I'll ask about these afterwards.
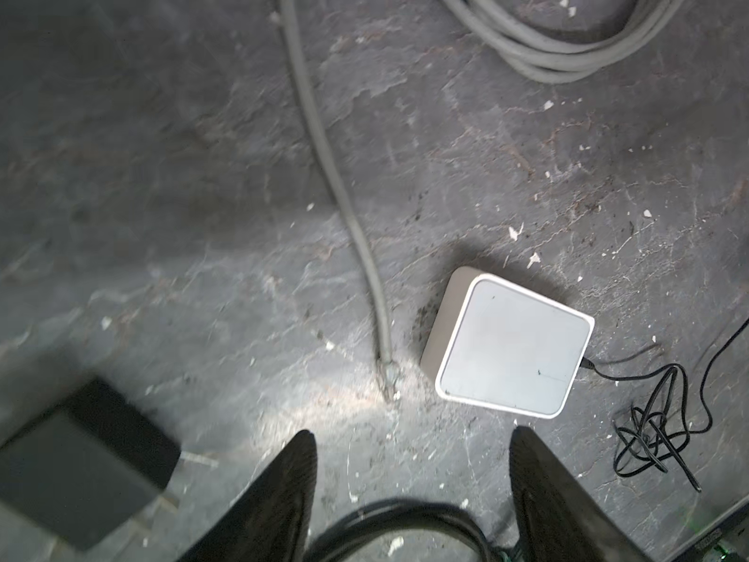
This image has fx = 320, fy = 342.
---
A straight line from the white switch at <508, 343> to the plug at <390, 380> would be 7.3 centimetres long.
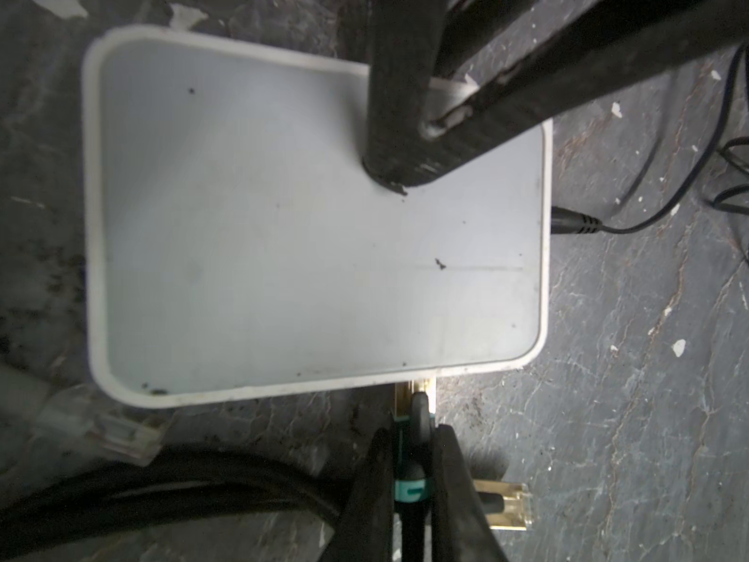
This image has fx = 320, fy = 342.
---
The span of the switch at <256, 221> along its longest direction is 10.7 centimetres.
